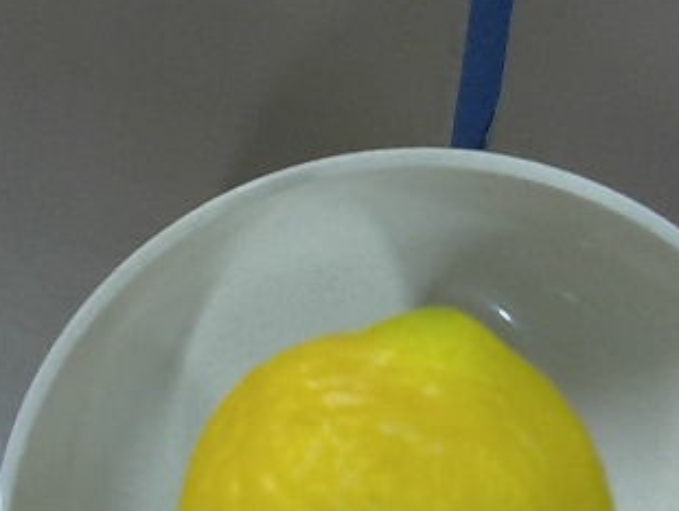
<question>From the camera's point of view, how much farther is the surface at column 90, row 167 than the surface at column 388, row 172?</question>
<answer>approximately 0.060 m</answer>
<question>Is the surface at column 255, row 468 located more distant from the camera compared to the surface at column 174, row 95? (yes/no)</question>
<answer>no</answer>
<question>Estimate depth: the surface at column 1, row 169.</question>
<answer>approximately 0.239 m</answer>
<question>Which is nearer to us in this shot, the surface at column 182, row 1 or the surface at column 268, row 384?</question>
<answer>the surface at column 268, row 384</answer>
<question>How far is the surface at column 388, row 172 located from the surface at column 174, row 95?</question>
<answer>approximately 0.078 m</answer>
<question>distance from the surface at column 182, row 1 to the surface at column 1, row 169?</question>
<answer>approximately 0.059 m</answer>
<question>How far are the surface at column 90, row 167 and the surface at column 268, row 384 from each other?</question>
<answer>approximately 0.105 m</answer>
